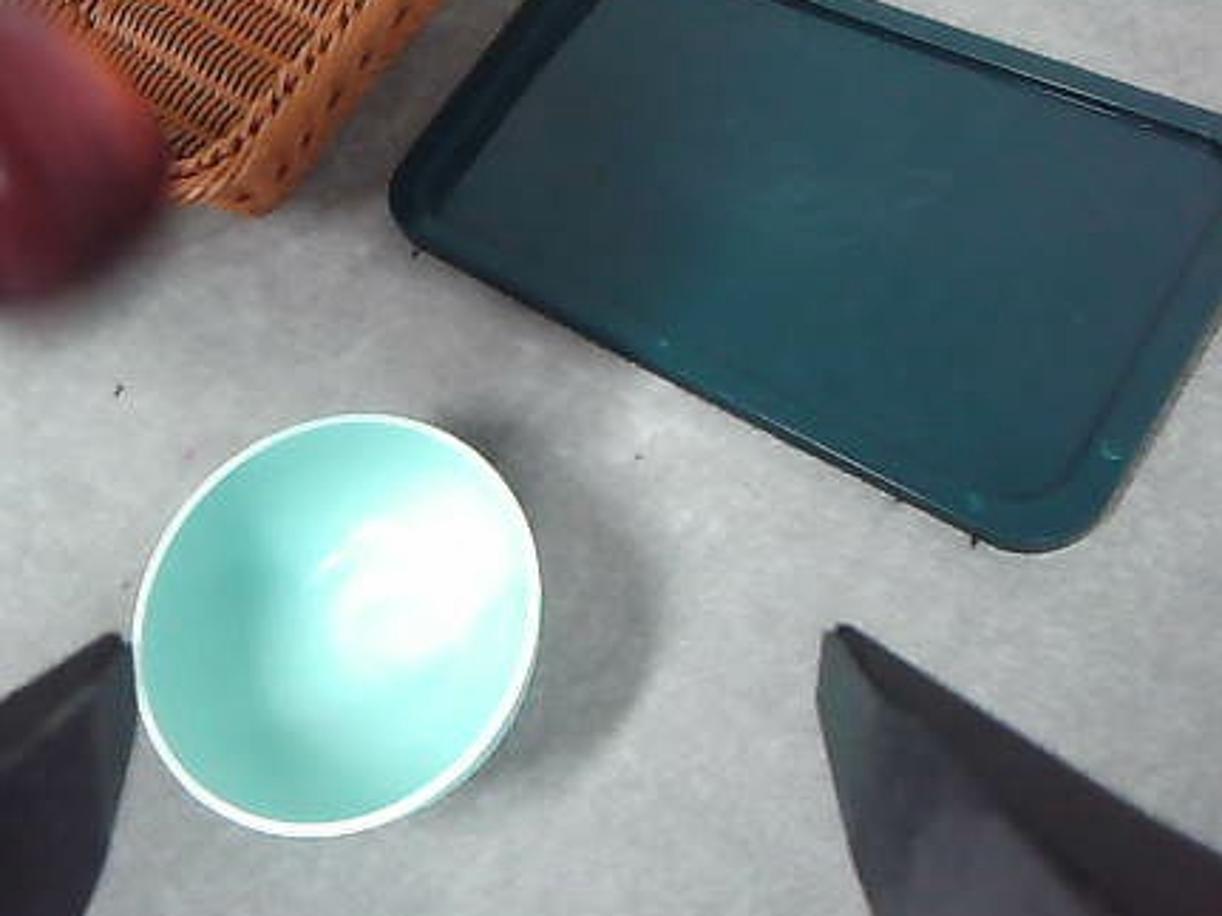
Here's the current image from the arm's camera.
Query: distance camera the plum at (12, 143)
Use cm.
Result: around 22.4 centimeters
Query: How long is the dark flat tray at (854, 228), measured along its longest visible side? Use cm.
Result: around 26.9 centimeters
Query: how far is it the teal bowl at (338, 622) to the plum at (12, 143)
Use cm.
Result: around 22.7 centimeters
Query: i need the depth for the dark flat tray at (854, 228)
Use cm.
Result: around 43.0 centimeters
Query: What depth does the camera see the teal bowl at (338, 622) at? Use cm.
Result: around 41.2 centimeters
